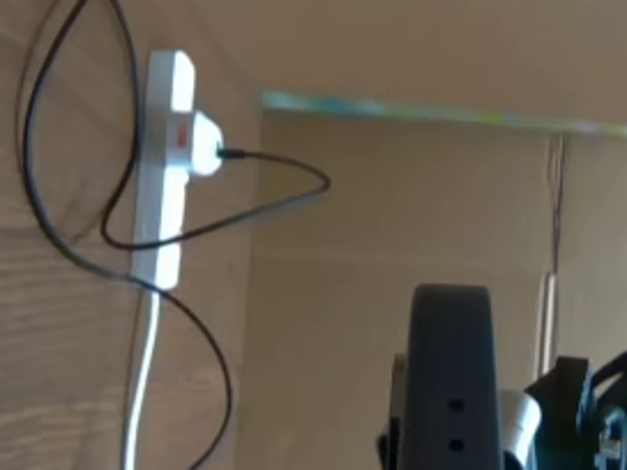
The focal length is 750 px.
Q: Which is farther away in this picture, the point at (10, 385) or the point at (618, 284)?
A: the point at (618, 284)
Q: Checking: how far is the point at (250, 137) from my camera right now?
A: The camera is 106.5 centimeters from the point at (250, 137).
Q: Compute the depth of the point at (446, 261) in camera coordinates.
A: Approximately 109.4 centimeters.
